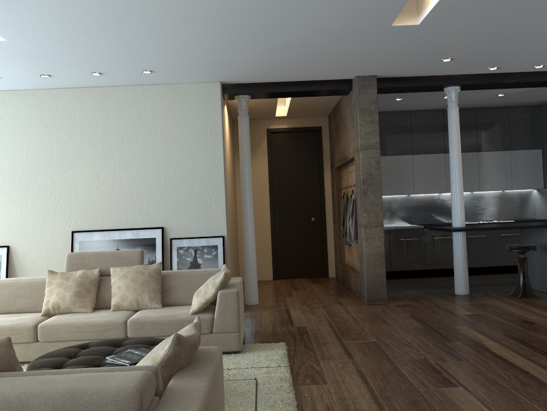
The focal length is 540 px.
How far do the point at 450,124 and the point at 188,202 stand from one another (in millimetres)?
3794

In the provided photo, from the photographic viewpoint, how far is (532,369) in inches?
159

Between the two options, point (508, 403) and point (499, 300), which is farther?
point (499, 300)

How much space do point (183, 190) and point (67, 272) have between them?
2.04m

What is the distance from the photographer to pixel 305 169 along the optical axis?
1002 cm

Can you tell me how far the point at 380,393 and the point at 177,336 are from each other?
1939mm

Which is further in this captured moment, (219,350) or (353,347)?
(353,347)

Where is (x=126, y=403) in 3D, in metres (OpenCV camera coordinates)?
(-0.50, 0.67, 1.80)

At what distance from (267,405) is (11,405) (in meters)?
1.98

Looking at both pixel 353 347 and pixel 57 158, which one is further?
pixel 57 158

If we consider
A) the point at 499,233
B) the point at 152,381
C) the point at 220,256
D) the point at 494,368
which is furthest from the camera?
the point at 499,233

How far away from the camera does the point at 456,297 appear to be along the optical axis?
724 centimetres

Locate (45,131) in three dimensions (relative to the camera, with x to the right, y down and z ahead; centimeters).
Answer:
(-296, -96, 693)

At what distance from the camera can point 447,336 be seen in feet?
16.9

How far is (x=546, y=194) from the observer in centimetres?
976

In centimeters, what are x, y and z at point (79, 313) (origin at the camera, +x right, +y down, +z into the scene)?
(-182, 102, 503)

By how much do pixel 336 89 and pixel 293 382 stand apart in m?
4.47

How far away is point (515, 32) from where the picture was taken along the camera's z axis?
5.53 metres

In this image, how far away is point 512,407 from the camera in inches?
131

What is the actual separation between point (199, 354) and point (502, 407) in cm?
198

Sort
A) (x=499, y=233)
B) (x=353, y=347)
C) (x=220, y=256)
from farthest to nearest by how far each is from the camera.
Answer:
(x=499, y=233) → (x=220, y=256) → (x=353, y=347)

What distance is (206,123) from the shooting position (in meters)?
6.98

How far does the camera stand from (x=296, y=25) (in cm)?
499
